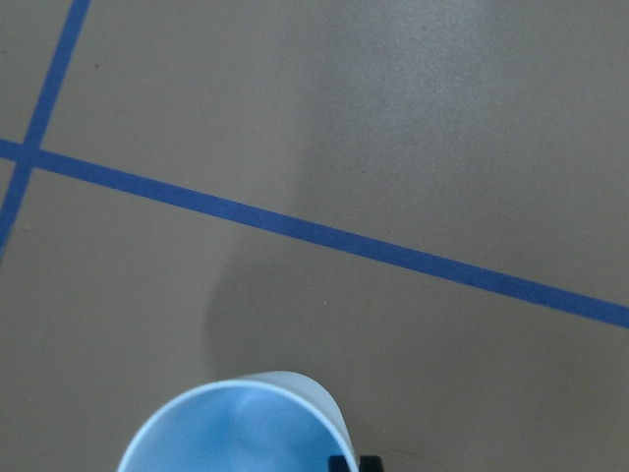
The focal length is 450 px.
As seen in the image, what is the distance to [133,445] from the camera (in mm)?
159

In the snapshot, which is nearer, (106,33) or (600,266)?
(600,266)

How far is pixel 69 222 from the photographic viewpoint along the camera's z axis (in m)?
0.235

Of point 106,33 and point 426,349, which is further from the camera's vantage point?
point 106,33

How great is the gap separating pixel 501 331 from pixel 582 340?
0.038m

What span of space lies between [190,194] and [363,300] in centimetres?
10.4

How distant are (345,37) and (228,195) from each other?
0.339ft

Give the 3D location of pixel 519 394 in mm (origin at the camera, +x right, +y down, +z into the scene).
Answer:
(98, 77, 217)

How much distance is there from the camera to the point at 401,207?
228 millimetres

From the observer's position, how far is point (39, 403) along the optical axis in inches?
8.90

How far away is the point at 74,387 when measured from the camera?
0.226 metres

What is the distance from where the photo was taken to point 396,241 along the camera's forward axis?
0.227m

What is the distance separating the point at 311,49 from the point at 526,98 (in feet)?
0.373

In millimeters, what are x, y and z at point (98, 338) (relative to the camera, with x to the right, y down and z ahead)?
(-109, 53, 228)

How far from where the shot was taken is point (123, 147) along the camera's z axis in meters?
0.238

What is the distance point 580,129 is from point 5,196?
29.9 centimetres

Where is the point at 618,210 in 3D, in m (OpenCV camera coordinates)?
(0.150, -0.012, 0.224)

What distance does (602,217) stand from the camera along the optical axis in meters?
0.224

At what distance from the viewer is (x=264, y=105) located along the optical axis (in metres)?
0.237

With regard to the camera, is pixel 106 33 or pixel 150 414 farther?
pixel 106 33
